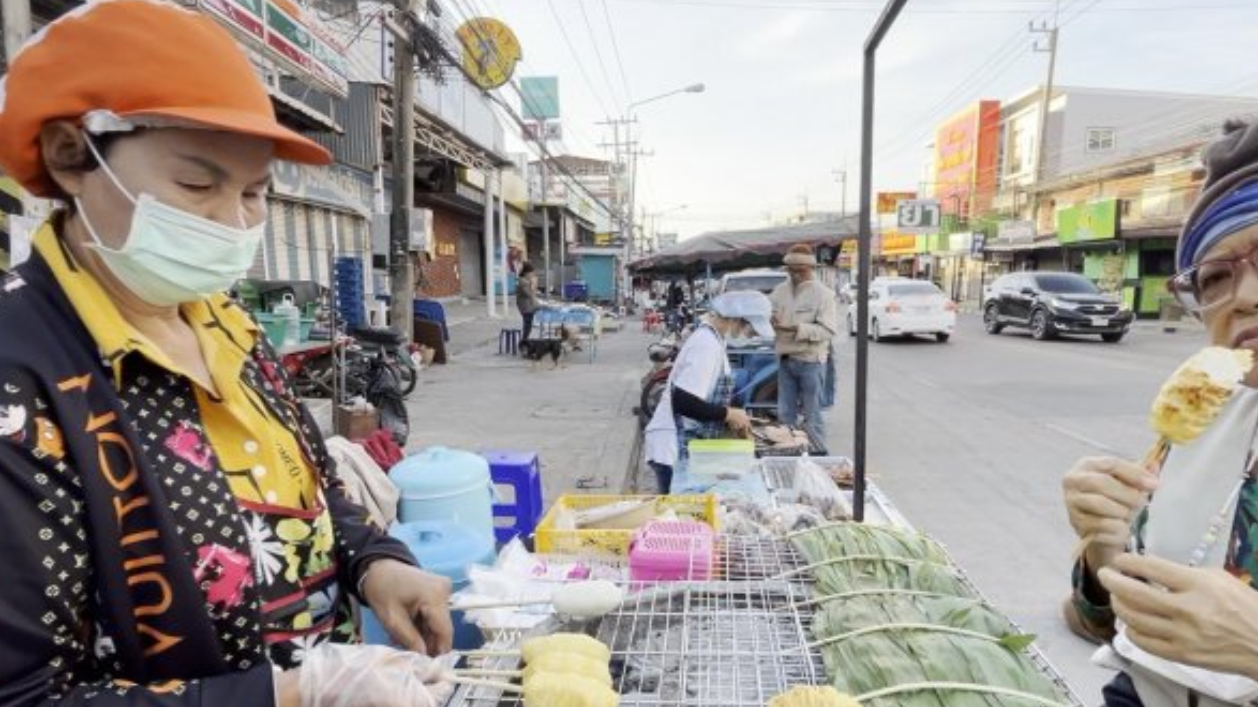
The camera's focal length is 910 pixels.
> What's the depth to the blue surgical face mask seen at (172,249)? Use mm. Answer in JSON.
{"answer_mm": 668}
